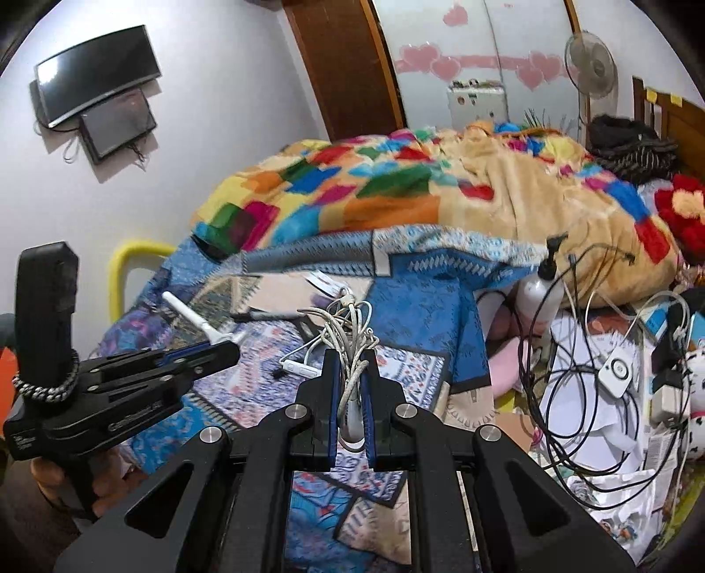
how far away is pixel [223, 84] from the camera in this shot
(Unit: centimeters)
Answer: 133.0cm
how far away is pixel [480, 275] from the camera in this shot
(Unit: centimeters)
Answer: 36.4cm
how far away is pixel [227, 310] from the camera in this shot
(Unit: centimeters)
Answer: 45.6cm
